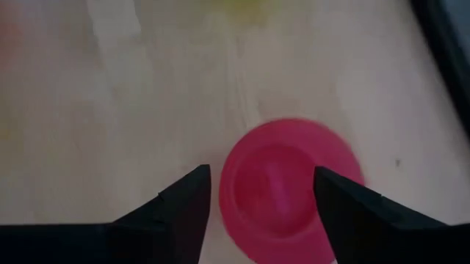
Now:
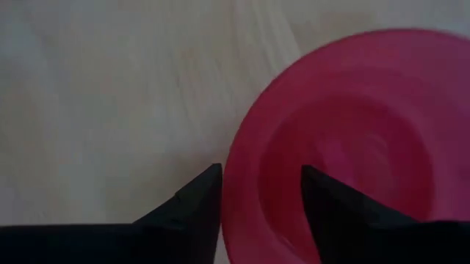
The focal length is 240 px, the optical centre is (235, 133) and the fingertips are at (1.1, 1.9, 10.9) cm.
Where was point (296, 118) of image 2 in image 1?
[255, 152]
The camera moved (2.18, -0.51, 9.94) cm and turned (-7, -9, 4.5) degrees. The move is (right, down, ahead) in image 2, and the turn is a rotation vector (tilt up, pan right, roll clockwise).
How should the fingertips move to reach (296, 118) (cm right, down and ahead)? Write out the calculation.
Match in image 1: (255, 152)
Lens distortion: small
Corrected for the turn = (255, 152) rotated by (7, 9, -4.5) degrees = (294, 120)
Shift in x = 294 - 296 = -2 px, too small to triangulate
Estimated depth ≈ 11.7 cm
Right of the camera = (x - centre x) · depth / focal length = (296 - 235) · 11.7 / 240 = 3.0 cm
Down from the camera = (y - centre y) · depth / focal length = (118 - 133) · 11.7 / 240 = -0.7 cm
From the fingertips = (right, down, depth) - fingertips = (3.0, -0.7, 11.7) - (1.1, 1.9, 10.9) = (1.9, -2.6, 0.8) cm
Between the fingers? no
